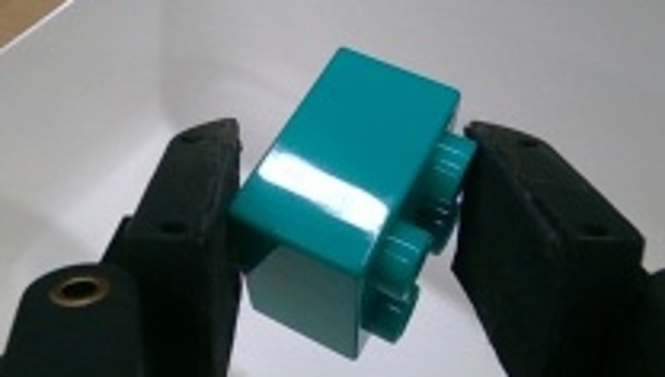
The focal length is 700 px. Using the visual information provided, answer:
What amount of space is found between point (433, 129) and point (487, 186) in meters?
0.01

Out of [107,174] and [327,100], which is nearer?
[327,100]

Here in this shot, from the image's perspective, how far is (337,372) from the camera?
25.7 centimetres

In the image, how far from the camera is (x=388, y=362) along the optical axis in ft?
0.85

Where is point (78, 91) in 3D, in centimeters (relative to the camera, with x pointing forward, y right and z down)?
(27.1, -10.2, -3.9)

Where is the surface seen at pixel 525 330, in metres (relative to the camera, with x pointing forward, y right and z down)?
(0.084, 0.023, 0.017)

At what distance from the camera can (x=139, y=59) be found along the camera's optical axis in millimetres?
291

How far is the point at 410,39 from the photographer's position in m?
0.26

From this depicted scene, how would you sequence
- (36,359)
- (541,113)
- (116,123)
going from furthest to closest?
(116,123), (541,113), (36,359)

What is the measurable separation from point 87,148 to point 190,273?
23.6cm

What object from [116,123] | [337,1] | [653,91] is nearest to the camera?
[653,91]

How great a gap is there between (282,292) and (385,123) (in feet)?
0.09

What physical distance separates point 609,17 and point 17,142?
8.21 inches

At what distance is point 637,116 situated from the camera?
21.6 cm

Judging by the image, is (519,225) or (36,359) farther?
(519,225)

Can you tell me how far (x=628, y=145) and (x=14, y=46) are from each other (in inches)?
8.22

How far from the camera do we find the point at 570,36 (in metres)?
0.21

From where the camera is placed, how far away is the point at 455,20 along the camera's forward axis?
0.24 metres

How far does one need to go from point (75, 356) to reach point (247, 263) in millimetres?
39

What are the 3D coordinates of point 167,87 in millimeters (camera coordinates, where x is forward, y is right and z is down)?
(311, -75, -46)

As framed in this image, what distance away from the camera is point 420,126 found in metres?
0.10

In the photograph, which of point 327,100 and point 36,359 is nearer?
point 36,359

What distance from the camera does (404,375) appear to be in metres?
0.26
